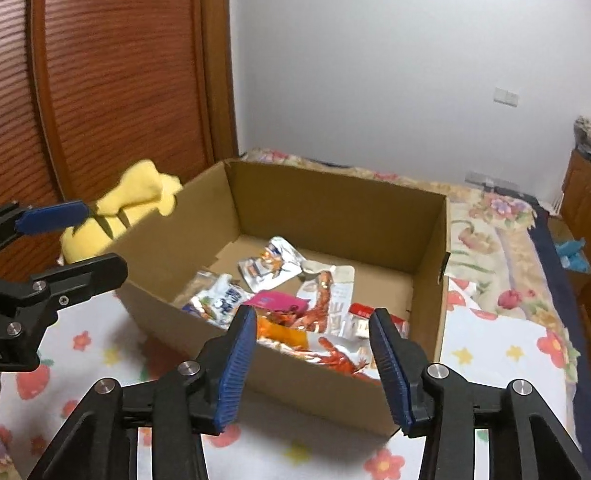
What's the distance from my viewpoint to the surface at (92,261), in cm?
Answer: About 11.4 centimeters
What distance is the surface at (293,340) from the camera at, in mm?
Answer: About 263 millimeters
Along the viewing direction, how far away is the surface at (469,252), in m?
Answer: About 0.836 meters
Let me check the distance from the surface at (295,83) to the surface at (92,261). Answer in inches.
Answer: About 83.3 inches
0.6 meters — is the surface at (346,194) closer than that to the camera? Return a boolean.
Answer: True
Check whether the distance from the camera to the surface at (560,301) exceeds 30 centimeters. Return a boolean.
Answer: True
